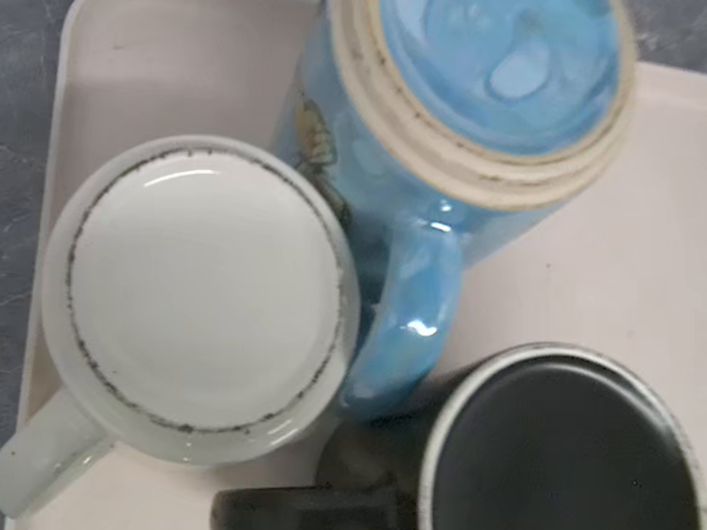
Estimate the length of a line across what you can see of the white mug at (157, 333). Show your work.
True size ≈ 7.4 cm
Edges: (113, 160), (191, 462)
Size in the image = √((191 − 113)² + (462 − 160)²) = 312 px
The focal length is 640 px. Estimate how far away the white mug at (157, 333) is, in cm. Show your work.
Depth = focal length × true size / size in the image = 640 × 7.4 / 312 = 15.2 cm
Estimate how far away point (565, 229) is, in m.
0.283
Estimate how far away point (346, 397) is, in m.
0.182
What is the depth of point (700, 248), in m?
0.297
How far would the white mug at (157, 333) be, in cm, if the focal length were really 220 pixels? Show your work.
Depth = focal length × true size / size in the image = 220 × 7.4 / 312 = 5.2 cm
